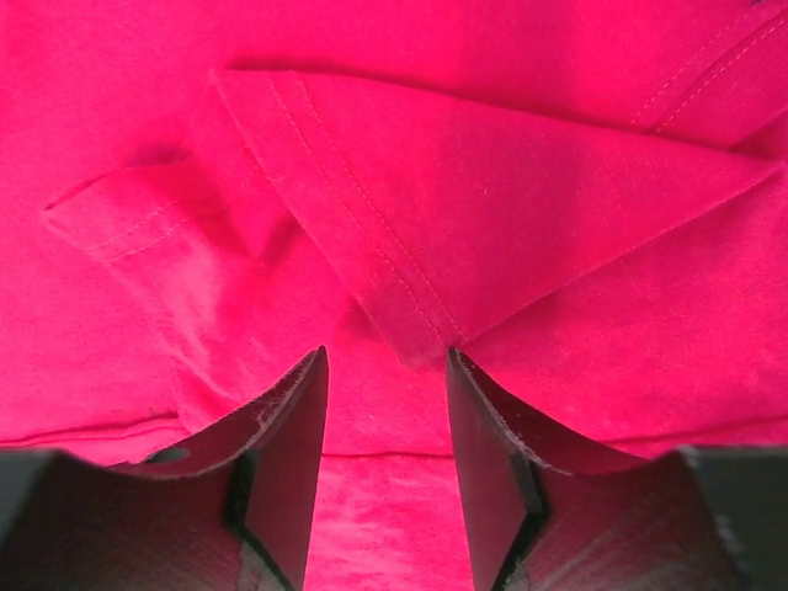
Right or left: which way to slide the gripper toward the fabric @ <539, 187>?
The lateral correction needed for the fabric @ <539, 187> is to the right.

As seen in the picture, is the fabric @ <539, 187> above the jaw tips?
Yes.

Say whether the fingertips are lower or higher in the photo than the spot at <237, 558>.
The fingertips are higher in the photo.

